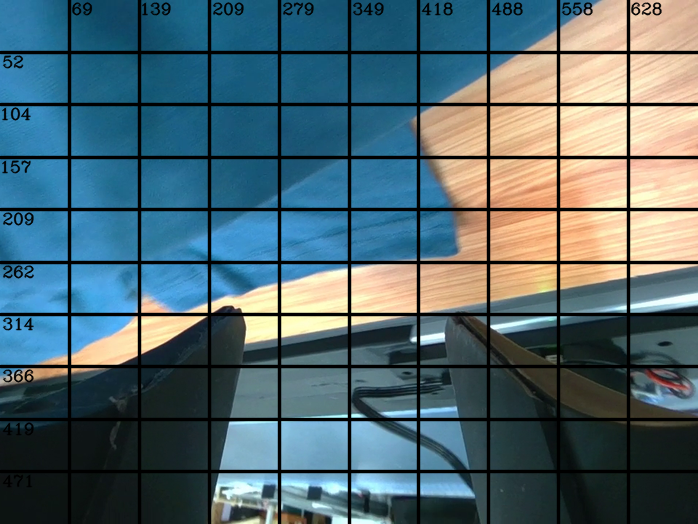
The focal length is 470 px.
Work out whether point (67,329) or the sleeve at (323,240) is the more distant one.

Point (67,329).

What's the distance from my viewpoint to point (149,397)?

81 mm.

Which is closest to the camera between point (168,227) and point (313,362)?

Point (168,227).

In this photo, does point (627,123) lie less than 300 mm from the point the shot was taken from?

Yep.

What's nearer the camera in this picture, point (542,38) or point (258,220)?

Point (542,38).

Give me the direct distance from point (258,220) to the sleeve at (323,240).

29 mm.

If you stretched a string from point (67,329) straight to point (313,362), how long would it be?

174 mm.

